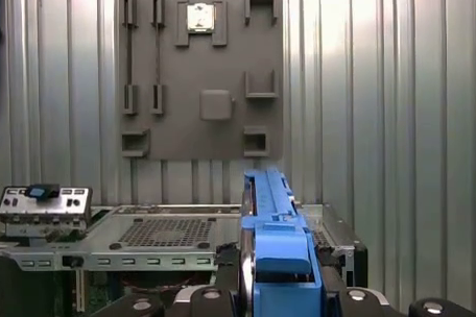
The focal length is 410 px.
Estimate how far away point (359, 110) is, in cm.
52.6
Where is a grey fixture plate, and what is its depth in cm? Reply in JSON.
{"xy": [203, 73], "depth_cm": 52.2}
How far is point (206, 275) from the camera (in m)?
0.376
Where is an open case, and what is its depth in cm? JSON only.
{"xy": [167, 241], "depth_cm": 39.0}
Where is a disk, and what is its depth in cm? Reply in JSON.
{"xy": [270, 214], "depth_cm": 18.0}
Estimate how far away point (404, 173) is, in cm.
52.5
